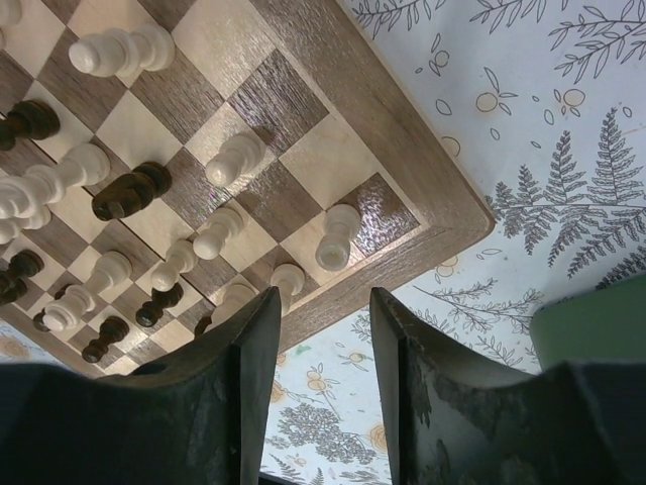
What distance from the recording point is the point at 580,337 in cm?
18.3

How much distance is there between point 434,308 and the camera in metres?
0.227

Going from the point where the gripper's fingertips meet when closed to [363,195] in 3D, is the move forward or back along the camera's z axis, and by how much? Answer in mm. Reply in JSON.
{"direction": "forward", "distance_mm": 21}

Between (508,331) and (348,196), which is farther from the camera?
(508,331)

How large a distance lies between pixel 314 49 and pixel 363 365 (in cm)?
19.3

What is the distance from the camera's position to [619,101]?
0.518ft

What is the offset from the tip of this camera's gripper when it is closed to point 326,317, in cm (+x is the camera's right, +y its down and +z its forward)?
(0.1, 1.8, 6.1)

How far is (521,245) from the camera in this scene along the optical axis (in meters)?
0.197

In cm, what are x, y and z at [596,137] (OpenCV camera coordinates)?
(11.4, -4.6, 16.6)

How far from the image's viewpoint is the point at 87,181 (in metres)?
0.175

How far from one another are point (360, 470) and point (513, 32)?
32.4 cm

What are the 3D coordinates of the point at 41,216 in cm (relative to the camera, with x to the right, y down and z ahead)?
(-14.6, -1.5, 20.0)

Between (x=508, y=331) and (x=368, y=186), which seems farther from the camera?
(x=508, y=331)

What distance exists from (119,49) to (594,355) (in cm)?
22.1

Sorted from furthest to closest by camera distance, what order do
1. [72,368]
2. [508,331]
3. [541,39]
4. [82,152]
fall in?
[72,368], [508,331], [82,152], [541,39]

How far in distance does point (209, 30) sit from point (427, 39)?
0.085m

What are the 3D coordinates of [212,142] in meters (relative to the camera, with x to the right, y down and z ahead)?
(-0.049, -0.045, 0.170)

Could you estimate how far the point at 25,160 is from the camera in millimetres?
190

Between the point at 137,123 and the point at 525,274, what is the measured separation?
0.660 ft

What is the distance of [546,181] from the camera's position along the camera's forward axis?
0.179 metres

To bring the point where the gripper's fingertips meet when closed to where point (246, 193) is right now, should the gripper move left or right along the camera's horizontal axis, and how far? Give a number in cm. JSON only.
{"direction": "left", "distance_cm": 3.5}

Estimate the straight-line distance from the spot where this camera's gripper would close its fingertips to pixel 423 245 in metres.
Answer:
0.057

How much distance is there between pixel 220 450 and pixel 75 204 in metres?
0.177

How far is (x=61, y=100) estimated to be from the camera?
0.560 ft

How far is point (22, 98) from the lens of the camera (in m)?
0.174

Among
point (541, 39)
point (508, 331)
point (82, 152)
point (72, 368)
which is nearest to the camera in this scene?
point (541, 39)

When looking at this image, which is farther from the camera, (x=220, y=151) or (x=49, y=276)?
(x=49, y=276)
